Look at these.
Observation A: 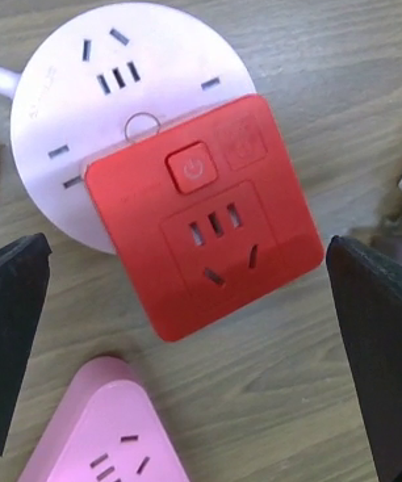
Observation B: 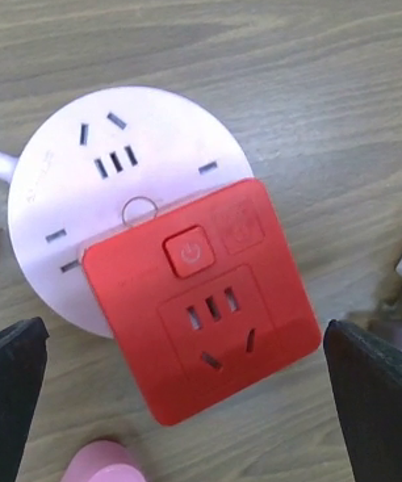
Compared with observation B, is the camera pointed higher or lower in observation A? lower
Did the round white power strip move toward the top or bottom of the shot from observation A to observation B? bottom
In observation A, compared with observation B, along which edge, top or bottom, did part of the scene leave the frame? top
